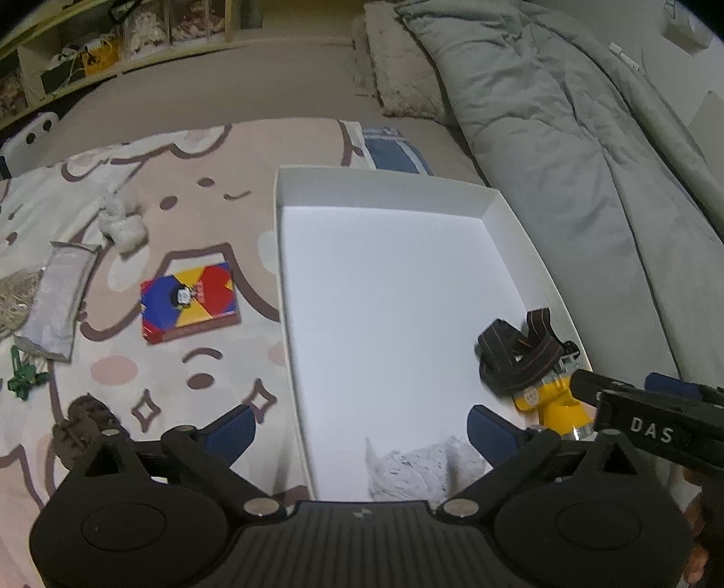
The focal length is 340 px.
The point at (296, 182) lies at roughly 31 cm from the camera.
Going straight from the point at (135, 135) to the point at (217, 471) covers 61 cm.
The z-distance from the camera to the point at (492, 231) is 39 cm.
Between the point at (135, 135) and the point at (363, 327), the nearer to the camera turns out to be the point at (363, 327).
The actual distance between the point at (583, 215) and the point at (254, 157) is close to 42 cm.
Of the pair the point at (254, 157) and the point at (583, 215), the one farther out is the point at (254, 157).
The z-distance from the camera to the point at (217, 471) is 7 cm.
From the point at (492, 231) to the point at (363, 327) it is 22 cm.
